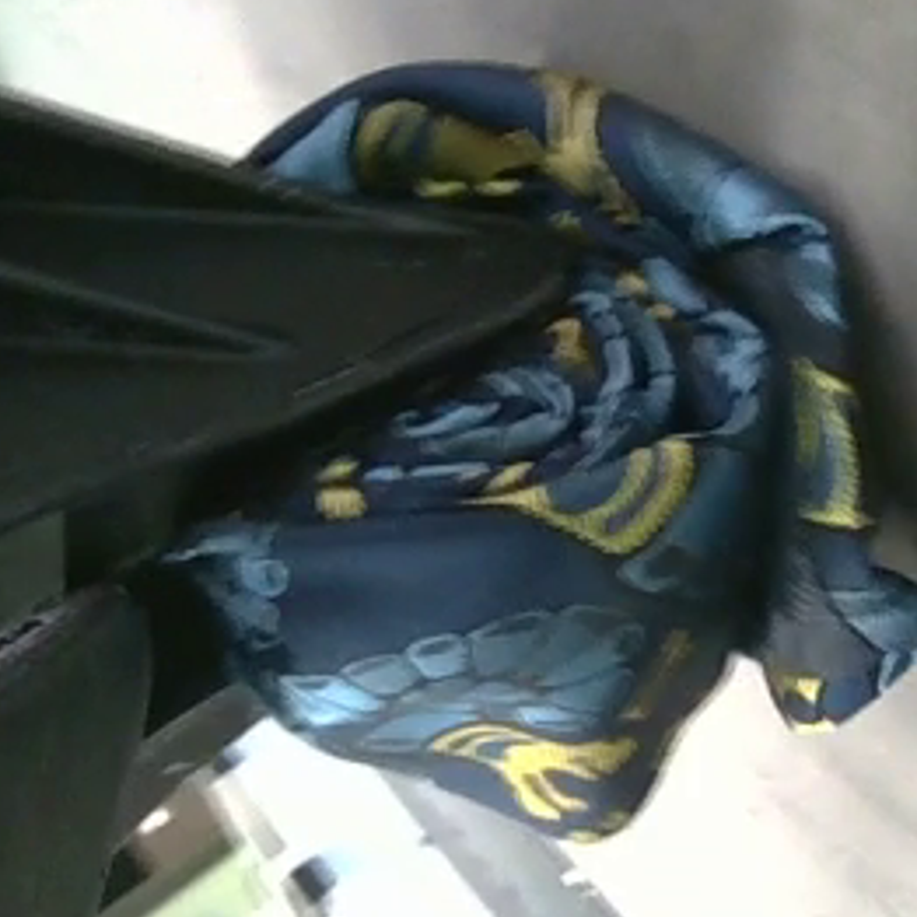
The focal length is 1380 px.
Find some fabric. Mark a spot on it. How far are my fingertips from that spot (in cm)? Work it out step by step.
Where the fingertips would meet: at (553, 604), depth ≈ 14.9 cm
Fabric: at (498, 596), depth ≈ 13.8 cm
Ahead = object depth − fingertip depth = 13.8 − 14.9 = -1.1 cm
Right of the fingertips ≈ -0.5 cm
Down from the fingertips ≈ -0.2 cm
Total distance = √(ahead² + right² + down²) = √((-1.1)² + (-0.5)² + (-0.2)²) = 1.2 cm
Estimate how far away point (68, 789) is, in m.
0.126
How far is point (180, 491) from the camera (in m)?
0.141
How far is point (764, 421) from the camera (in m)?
0.141
